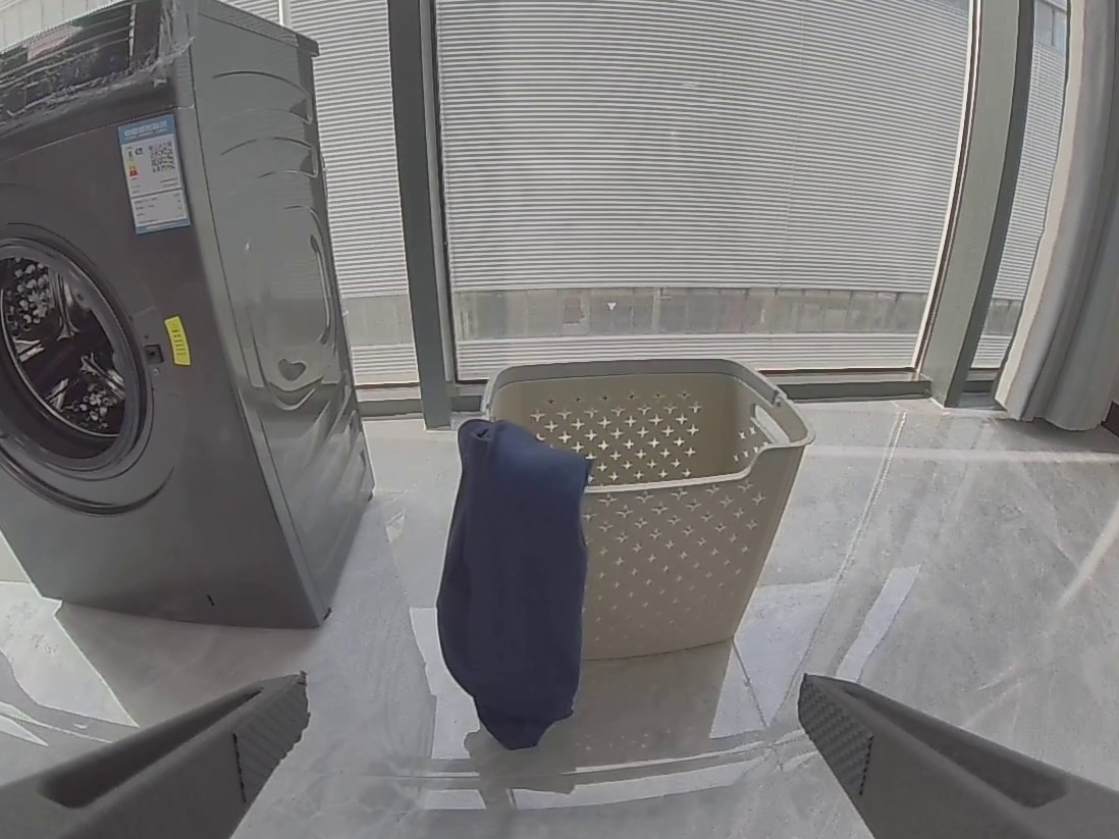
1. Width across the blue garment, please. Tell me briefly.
Best guess: 0.153 m.
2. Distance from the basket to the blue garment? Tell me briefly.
Roughly 0.185 m.
